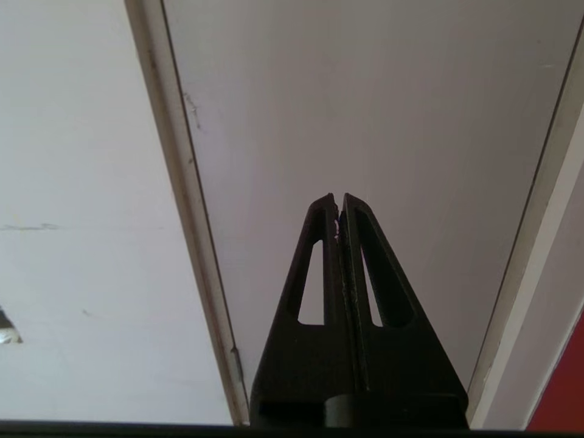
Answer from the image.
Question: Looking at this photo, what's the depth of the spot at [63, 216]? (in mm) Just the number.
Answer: 660

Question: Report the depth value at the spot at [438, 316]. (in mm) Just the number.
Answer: 748

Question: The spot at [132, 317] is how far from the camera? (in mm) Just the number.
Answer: 782

